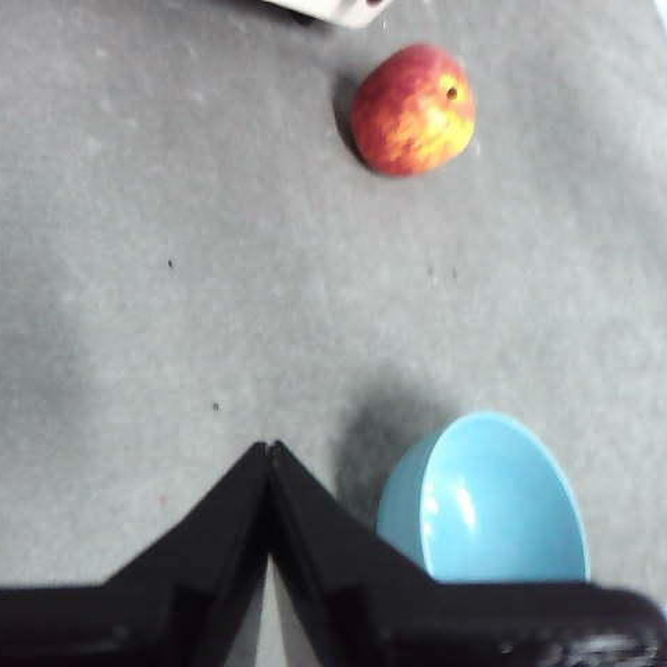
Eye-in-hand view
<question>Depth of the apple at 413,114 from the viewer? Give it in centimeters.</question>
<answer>36.5cm</answer>
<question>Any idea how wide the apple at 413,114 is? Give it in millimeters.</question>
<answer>73mm</answer>
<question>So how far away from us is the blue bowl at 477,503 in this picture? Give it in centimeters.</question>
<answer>35.9cm</answer>
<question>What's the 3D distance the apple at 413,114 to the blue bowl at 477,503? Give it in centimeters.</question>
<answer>22.6cm</answer>
